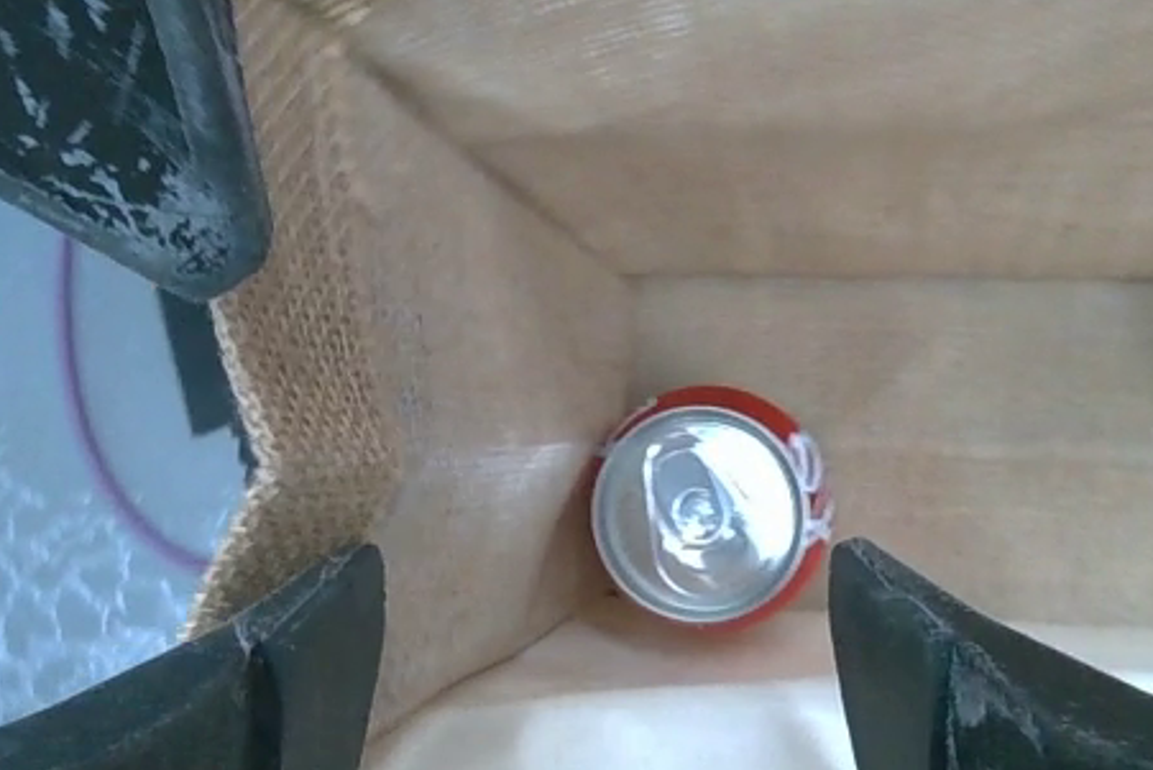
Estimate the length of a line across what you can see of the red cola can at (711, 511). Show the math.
Physical size ≈ 6.0 cm
Endpoints: (711, 387), (711, 625)
Apparent size = 625 - 387 = 238 px
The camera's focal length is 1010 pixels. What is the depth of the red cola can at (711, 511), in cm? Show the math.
Depth = focal length × physical size / apparent size = 1010 × 6.0 / 238 = 25.5 cm
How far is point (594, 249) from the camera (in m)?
0.32
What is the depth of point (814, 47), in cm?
19.3
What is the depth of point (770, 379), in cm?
35.9
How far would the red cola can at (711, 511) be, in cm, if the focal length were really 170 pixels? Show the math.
Depth = focal length × physical size / apparent size = 170 × 6.0 / 238 = 4.3 cm
